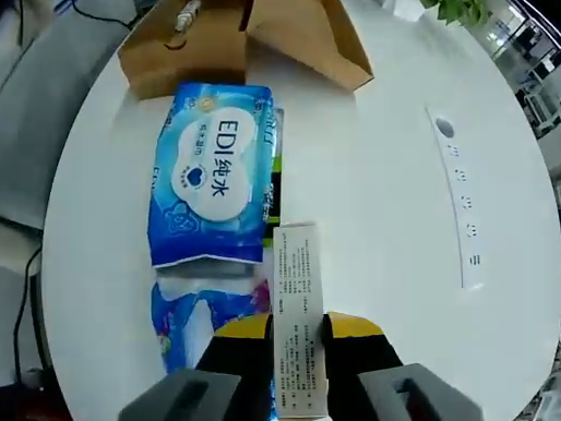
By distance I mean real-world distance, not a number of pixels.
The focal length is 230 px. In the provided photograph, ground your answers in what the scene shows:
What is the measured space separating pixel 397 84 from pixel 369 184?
20.8 cm

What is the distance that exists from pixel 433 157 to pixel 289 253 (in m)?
0.26

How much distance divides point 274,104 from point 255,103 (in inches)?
2.21

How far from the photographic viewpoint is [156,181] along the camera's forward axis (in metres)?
0.19

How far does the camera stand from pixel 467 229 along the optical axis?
238mm

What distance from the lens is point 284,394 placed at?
0.283 ft

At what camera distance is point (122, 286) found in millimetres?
187

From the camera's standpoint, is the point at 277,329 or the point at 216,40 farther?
the point at 216,40

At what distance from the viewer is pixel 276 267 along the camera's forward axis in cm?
13.3

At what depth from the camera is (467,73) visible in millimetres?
369

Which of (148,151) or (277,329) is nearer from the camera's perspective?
(277,329)

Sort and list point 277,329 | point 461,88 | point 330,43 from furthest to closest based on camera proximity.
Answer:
point 461,88 → point 330,43 → point 277,329

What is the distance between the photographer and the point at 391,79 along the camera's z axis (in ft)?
0.98

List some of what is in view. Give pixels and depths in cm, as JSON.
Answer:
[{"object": "slim white printed carton", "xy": [299, 327], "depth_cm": 11.1}, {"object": "shoe box", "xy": [242, 24], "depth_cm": 17.9}, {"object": "smooth white table", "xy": [384, 175], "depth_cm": 24.6}]

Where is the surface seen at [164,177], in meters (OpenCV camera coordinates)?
(-0.106, -0.030, 0.189)

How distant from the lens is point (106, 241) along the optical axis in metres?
0.20

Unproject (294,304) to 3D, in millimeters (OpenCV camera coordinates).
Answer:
(7, 52, 119)

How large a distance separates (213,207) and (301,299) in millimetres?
106
